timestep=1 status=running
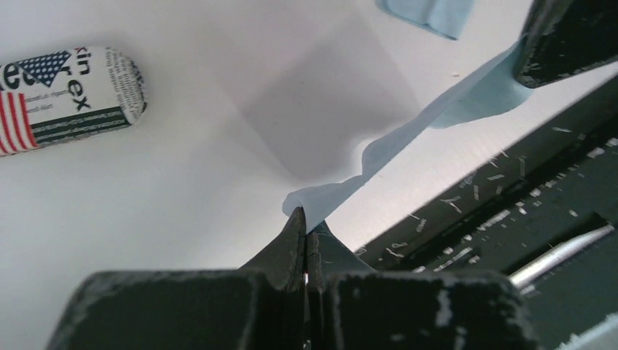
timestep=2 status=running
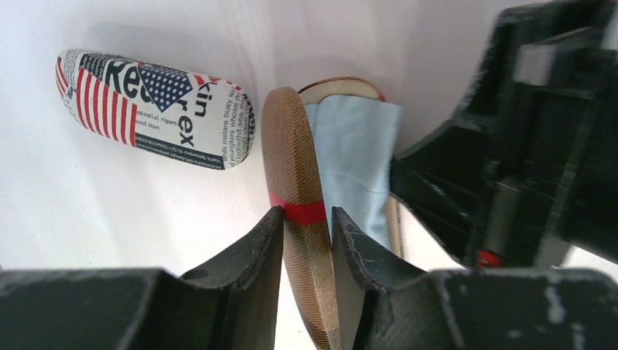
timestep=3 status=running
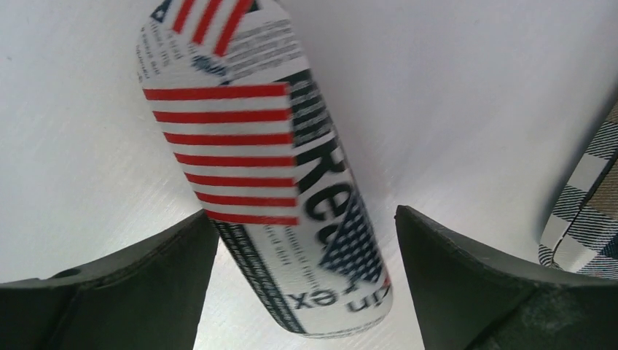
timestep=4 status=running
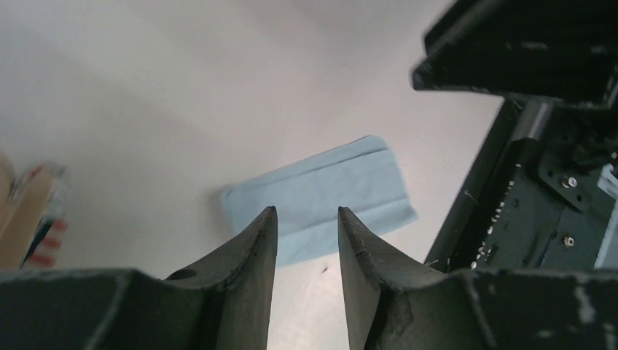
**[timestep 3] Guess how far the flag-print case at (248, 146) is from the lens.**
The camera is separated from the flag-print case at (248, 146) by 4.1 inches.

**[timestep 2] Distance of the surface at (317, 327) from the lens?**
The camera sees the surface at (317, 327) at a depth of 6.1 inches.

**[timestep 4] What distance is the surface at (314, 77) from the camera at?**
The distance between the camera and the surface at (314, 77) comes out to 9.2 inches.

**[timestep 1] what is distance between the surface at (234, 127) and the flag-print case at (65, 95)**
Going straight from the surface at (234, 127) to the flag-print case at (65, 95) covers 4.6 inches.

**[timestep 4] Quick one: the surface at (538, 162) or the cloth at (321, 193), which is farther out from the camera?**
Of the cloth at (321, 193) and the surface at (538, 162), the more distant from the viewpoint is the surface at (538, 162).

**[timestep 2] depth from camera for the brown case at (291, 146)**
The brown case at (291, 146) is at a depth of 5.5 inches.

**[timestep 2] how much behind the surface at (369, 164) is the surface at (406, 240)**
The surface at (406, 240) sits deeper in the scene than the surface at (369, 164), by 1.2 inches.

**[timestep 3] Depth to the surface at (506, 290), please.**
The camera sees the surface at (506, 290) at a depth of 2.6 inches.

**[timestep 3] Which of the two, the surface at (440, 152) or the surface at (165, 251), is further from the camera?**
Measured from the camera, the farther of the surface at (440, 152) and the surface at (165, 251) is the surface at (440, 152).

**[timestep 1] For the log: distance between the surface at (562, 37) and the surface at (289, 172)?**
The vector from the surface at (562, 37) to the surface at (289, 172) has a length of 7.5 inches.

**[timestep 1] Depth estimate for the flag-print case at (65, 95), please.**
The z-distance from the camera to the flag-print case at (65, 95) is 8.5 inches.

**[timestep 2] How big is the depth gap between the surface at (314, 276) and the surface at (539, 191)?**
Subtracting the depth of the surface at (539, 191) from that of the surface at (314, 276) gives 2.0 inches.

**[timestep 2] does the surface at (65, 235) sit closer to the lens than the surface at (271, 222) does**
No.

